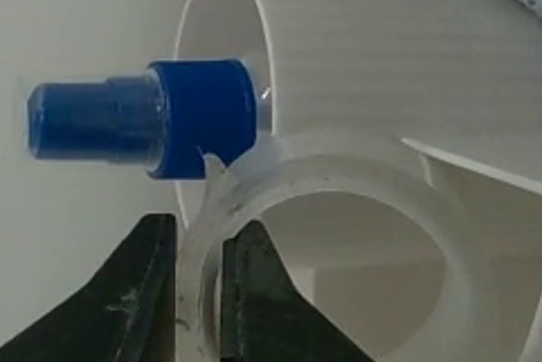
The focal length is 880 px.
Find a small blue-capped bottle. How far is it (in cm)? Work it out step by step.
Pixel: (156, 120)
Endpoints: (146, 69), (151, 176)
Size in pixels = √((151 - 146)² + (176 - 69)²) = 107 px
True size ≈ 1.9 cm
Distance from the camera = focal length · true size / size in pixels = 880 · 1.9 / 107 = 15.6 cm
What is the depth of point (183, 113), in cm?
14.9
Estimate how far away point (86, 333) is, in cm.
9.4
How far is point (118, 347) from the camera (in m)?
0.091
